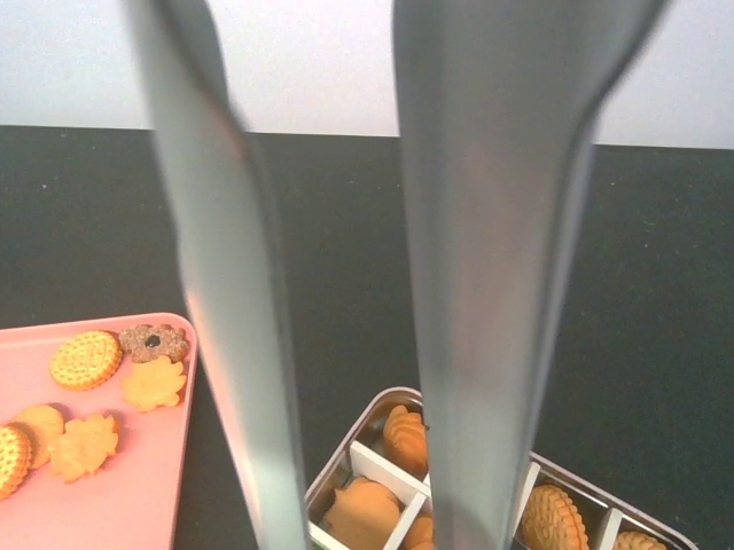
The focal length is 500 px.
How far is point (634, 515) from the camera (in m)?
0.242
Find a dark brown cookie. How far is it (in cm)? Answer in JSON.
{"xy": [149, 343], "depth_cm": 36.0}
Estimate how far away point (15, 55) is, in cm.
55.6
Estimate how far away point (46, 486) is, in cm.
30.1
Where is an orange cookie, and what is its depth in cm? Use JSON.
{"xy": [85, 446], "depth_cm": 30.5}
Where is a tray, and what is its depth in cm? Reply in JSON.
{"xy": [108, 510], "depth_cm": 29.0}
